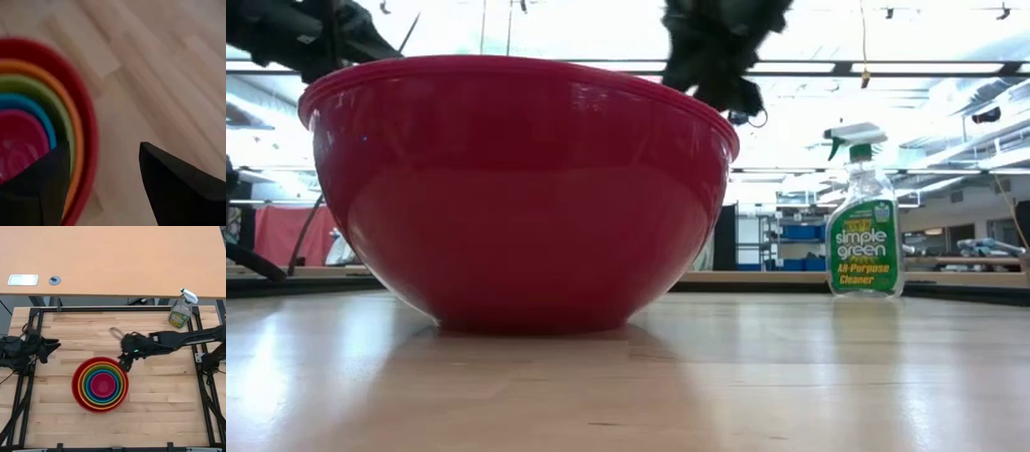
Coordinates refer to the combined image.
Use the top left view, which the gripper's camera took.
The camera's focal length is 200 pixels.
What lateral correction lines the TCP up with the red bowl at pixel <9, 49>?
left by 106 mm
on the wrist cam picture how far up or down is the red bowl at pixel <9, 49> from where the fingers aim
up by 42 mm
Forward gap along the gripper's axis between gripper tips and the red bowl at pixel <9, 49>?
roughly 171 mm
